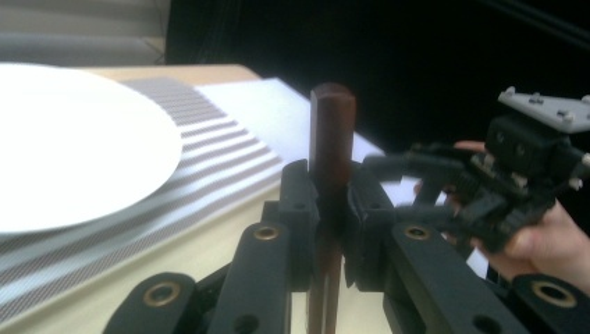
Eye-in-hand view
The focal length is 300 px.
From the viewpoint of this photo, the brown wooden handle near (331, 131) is 8.5 cm away.
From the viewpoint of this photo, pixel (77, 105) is 31.1 cm away.
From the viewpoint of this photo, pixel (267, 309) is 4.9 cm away.
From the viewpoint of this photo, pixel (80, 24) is 128.5 cm away.
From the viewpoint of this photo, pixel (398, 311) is 6.8 cm away.
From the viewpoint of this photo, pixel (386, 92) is 85.2 cm away.
